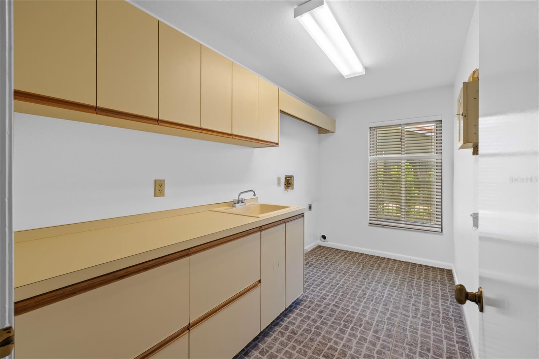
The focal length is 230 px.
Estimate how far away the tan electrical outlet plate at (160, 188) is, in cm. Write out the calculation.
Edge pixels: (159, 179), (159, 197)
Real span ≈ 13.9 cm
Span in pixels = 197 − 179 = 18 px
Depth = focal length × real span / span in pixels = 230 × 13.9 / 18 = 177.6 cm
